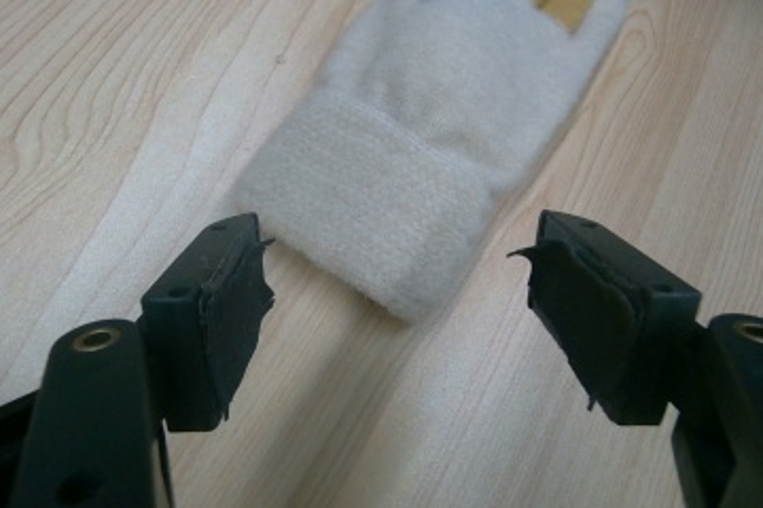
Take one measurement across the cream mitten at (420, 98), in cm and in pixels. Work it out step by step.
Real size ~ 8.5 cm
Edge pixels: (339, 44), (533, 174)
Size in the image = sqrt((533 - 339)**2 + (174 - 44)**2) = 234 px
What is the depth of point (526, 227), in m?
0.168
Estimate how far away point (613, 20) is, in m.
0.210
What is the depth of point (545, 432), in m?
0.145
